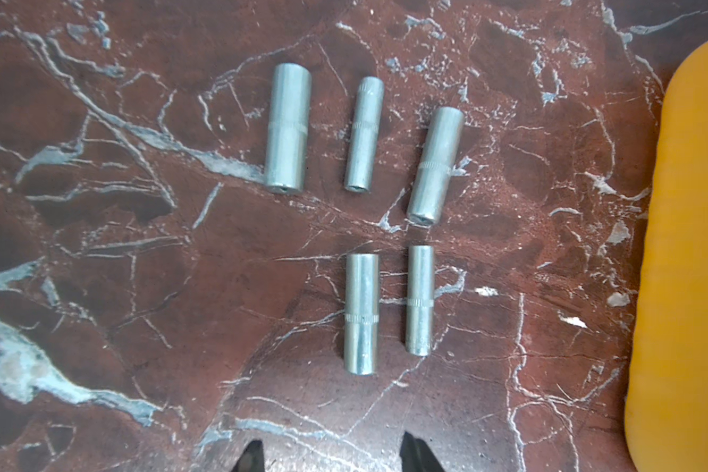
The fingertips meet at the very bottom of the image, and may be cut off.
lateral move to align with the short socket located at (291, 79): 1.8cm left
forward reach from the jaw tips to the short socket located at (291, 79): 9.8cm
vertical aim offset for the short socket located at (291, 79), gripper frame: 8.1cm up
